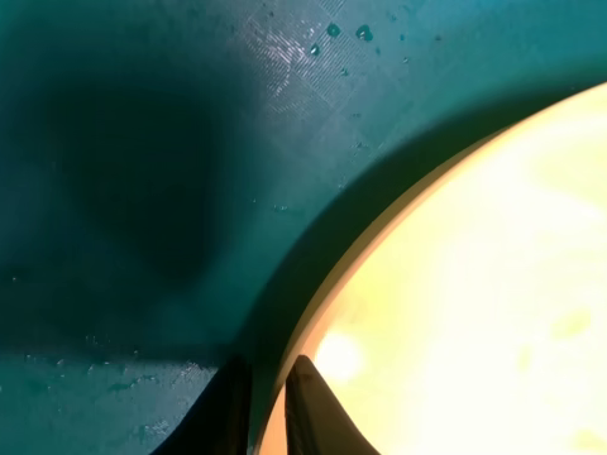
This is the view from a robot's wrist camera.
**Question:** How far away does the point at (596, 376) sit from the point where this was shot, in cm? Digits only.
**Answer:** 12.4

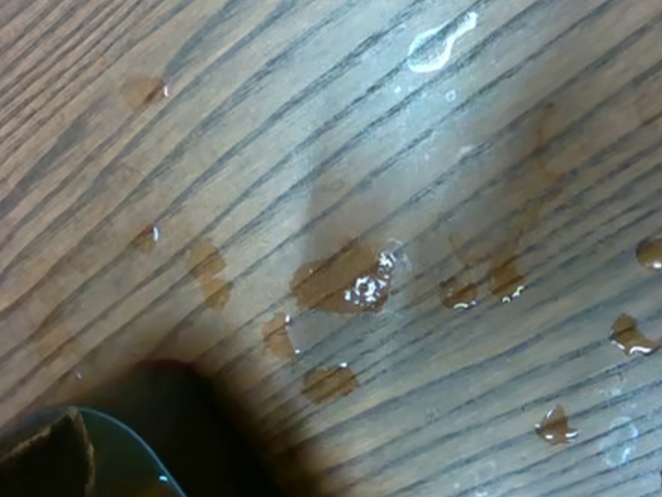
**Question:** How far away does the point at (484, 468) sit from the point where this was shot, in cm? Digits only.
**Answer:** 18.1

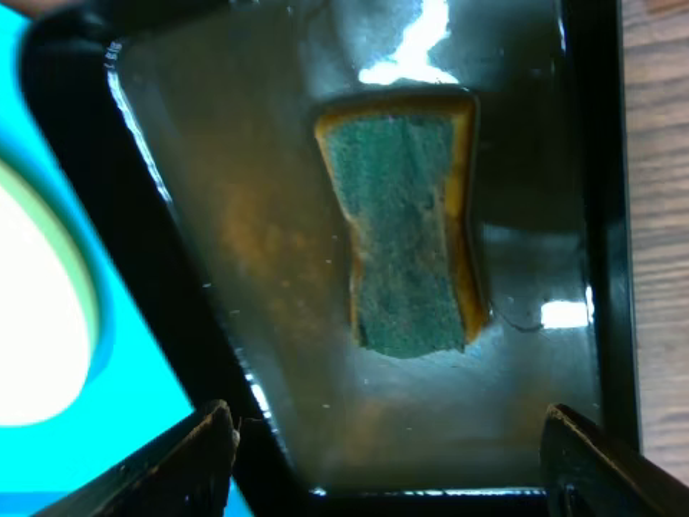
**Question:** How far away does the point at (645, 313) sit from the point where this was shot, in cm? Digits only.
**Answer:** 18.6

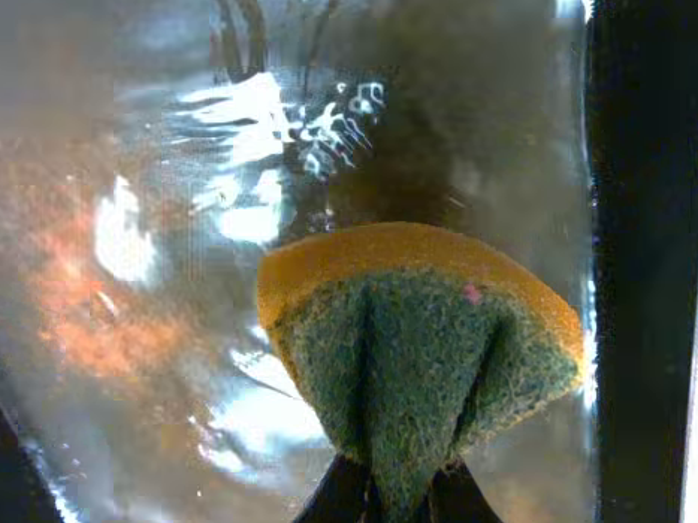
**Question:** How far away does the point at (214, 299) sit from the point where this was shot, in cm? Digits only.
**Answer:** 13.8

